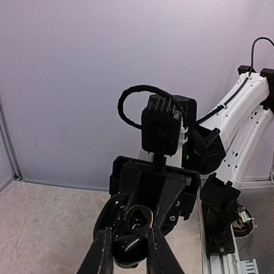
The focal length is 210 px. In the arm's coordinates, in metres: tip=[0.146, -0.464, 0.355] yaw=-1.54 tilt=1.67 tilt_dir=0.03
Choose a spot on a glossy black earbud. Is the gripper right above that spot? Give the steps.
Glossy black earbud: at (131, 250)
Going straight down, the gripper lands at: (128, 238)
Error right in the picture ≈ 0.002 m
Error up in the picture ≈ -0.010 m
Picture right, in the arm's axes = (cos(yaw), sin(yaw)) = (cos(-1.54), sin(-1.54)) = (0.031, -1.000)
Picture up, in the arm's axes = (-sin(yaw), cos(yaw)) = (1.000, 0.031)
Move = error right × picture right + error up × picture up = 0.002 × (0.031, -1.000) + (-0.010) × (1.000, 0.031) = (-0.010, -0.002) m
Target = tip + move = (0.146, -0.464) + (-0.010, -0.002) = (0.136, -0.466) m
Distance to move = √((-0.010)² + (-0.002)²) = 0.010 m
Lined up (within 0.02 m)? 0.010 < 0.02, so yes
